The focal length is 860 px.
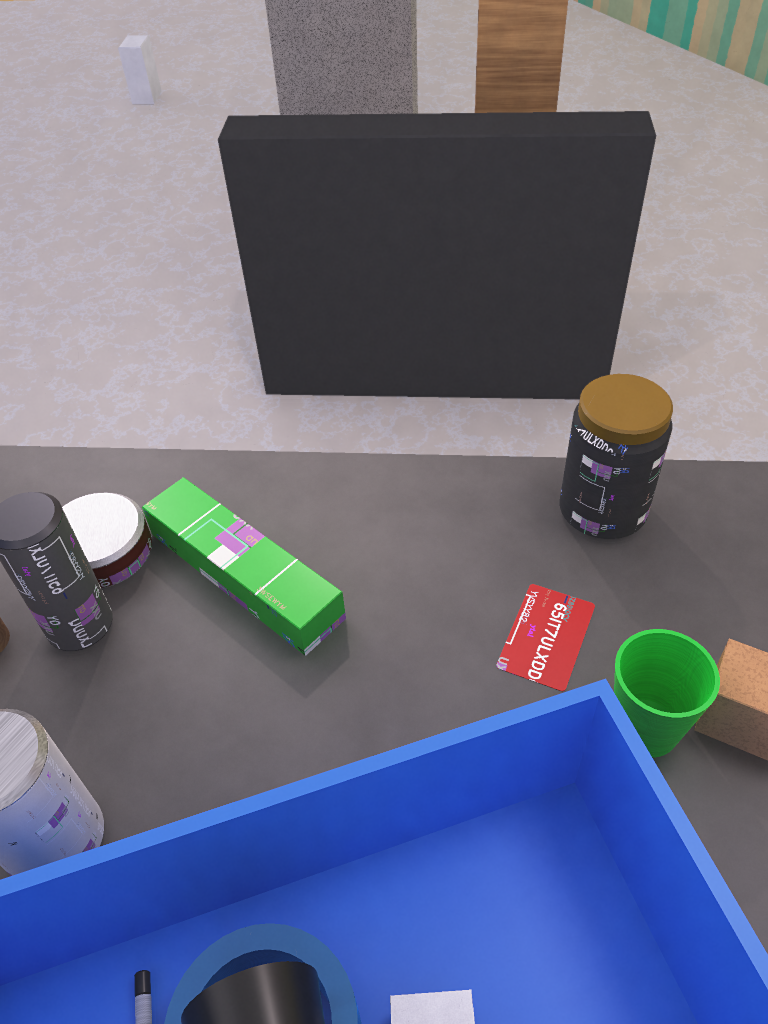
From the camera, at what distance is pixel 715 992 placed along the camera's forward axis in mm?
452

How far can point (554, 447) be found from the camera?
2.068 metres

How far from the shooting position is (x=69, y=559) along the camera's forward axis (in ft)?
2.009

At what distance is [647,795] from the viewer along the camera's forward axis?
0.469 meters

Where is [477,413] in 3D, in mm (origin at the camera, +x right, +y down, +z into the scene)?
(235, -248, 2161)

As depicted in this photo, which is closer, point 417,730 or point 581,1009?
point 581,1009

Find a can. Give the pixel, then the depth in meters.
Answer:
(40, 799), 0.489 meters

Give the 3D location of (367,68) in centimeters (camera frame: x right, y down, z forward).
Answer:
(-4.6, -124.4, 240.9)

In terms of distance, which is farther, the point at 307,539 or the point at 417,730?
the point at 307,539

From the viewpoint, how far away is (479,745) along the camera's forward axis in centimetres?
49.3

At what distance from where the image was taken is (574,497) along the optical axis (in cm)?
70.9

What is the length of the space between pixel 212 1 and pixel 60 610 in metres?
4.516

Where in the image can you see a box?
(246, 565)

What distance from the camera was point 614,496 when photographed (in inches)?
26.87

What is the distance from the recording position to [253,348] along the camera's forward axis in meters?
2.378

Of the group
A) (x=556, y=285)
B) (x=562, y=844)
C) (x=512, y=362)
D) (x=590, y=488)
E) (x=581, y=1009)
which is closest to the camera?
(x=581, y=1009)

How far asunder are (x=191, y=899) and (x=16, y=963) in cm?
10.4

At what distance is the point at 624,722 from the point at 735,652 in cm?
14.8

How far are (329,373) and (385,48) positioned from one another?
0.958 meters
